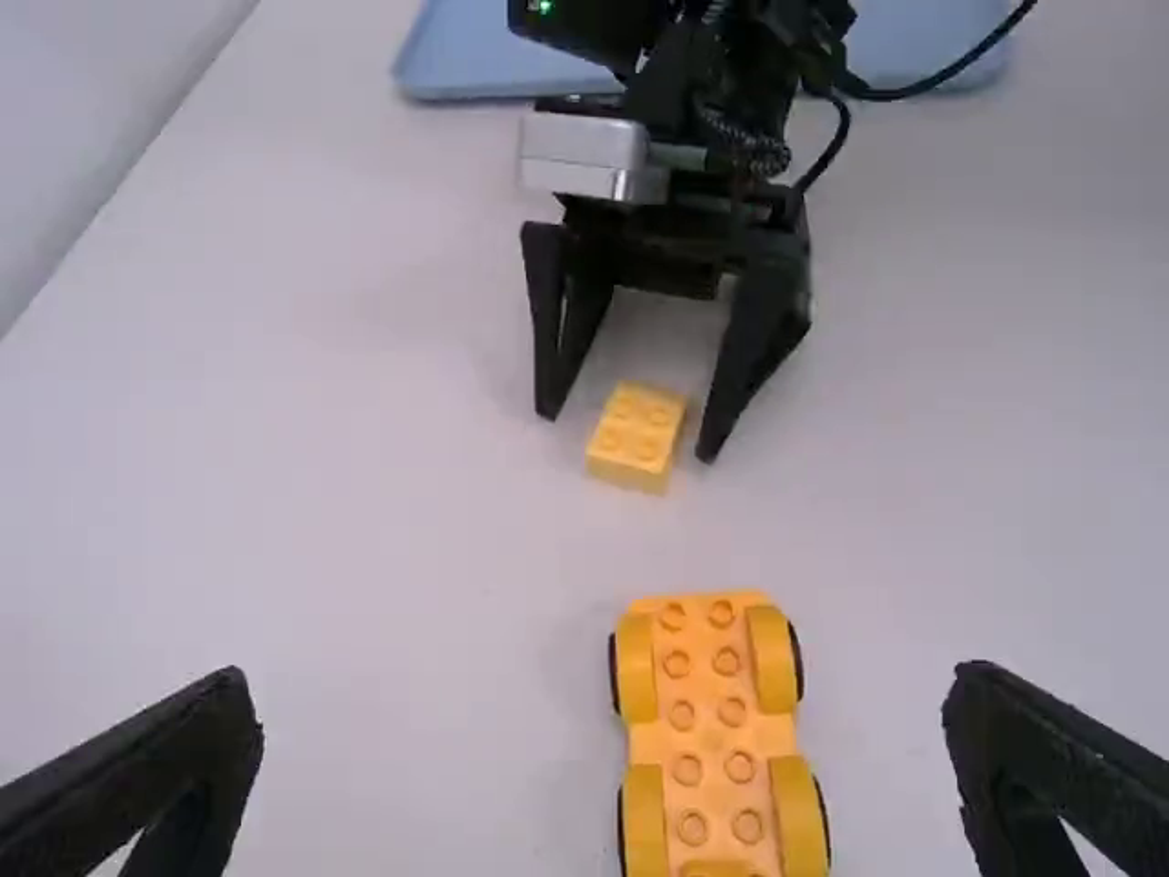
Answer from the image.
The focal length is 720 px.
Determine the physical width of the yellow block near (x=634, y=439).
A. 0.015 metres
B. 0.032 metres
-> B
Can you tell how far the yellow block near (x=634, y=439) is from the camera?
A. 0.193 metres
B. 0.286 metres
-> B
